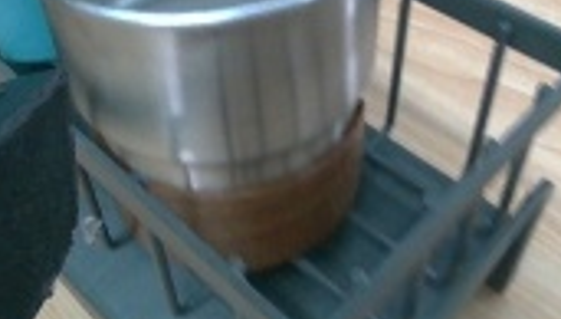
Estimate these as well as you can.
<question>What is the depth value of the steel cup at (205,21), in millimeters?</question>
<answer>about 117 millimeters</answer>
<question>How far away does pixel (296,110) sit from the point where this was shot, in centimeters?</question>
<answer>about 13.9 centimeters</answer>
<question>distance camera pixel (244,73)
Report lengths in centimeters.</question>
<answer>about 12.7 centimeters</answer>
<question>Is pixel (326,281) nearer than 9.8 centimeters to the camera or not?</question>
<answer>no</answer>
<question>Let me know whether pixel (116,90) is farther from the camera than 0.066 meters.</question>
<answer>yes</answer>
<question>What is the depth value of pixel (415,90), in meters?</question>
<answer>about 0.285 meters</answer>
